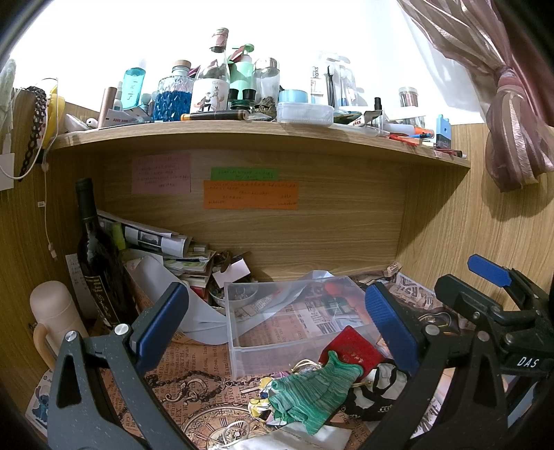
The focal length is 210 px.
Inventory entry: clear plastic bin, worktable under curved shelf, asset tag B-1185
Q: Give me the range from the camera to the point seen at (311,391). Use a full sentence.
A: From the lens, the point seen at (311,391) is about 17.5 centimetres away.
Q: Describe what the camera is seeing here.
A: Black gripper fingers with blue pads reach toward a cluttered table holding a clear plastic bin, crumpled cloths, papers and a dark bottle, under a curved wooden shelf crowded with bottles and jars.
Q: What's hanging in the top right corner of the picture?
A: a gathered, shiny mauve curtain
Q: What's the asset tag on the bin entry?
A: The bin's asset tag is B-1185.
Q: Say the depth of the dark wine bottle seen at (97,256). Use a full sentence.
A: From where the picture was taken, the dark wine bottle seen at (97,256) is about 21.2 centimetres away.
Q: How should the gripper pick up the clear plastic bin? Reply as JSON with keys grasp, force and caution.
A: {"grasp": "pinch one side wall at the rim", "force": "light to moderate", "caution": "thin plastic may flex, and cloths lie against the front"}
